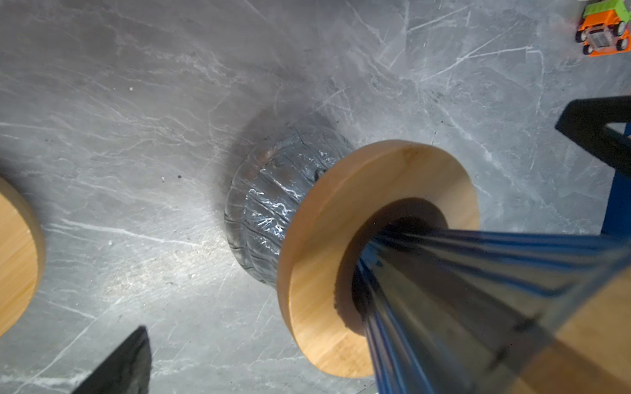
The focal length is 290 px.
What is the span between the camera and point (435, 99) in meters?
0.266

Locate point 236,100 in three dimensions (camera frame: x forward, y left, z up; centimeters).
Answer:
(18.0, 5.2, 5.8)

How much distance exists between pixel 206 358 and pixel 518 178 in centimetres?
36.4

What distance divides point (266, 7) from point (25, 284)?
0.195m

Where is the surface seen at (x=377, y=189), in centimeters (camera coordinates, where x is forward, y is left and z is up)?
(11.5, -2.2, 0.3)

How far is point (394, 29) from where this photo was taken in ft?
0.739

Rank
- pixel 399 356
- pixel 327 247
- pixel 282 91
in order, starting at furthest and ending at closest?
1. pixel 282 91
2. pixel 327 247
3. pixel 399 356

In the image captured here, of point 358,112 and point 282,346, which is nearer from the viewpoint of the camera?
point 358,112

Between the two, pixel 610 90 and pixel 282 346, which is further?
pixel 610 90

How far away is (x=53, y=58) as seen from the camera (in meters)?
0.127

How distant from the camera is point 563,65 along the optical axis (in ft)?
1.120

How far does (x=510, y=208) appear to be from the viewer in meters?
0.375

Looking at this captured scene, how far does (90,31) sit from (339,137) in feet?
0.553

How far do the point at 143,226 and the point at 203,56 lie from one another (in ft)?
0.347

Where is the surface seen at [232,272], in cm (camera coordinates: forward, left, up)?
(21.7, 6.3, -5.3)

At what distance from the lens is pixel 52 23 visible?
123 mm

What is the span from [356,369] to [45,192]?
181 millimetres

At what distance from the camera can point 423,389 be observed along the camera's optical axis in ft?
0.239

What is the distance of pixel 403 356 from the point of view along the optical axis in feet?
0.274

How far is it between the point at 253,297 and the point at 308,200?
0.498 feet

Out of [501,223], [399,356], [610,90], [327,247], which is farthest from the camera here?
[610,90]

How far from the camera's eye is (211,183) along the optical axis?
0.188 m

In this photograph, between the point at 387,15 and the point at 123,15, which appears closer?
the point at 123,15
